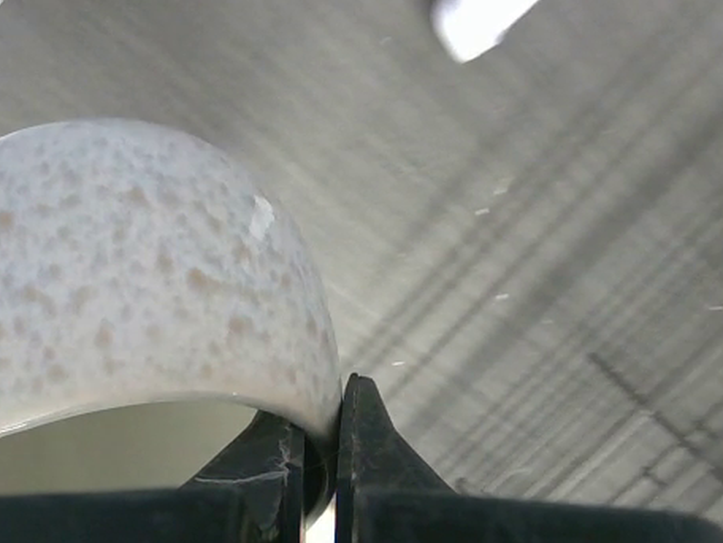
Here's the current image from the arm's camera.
Range to the spot at pixel (290, 267)? (in centimetres) -> 11.8
Range to the spot at pixel (706, 469)? (in centimetres) -> 46.6
Range to the spot at pixel (148, 275)? (in centimetres) -> 9.4
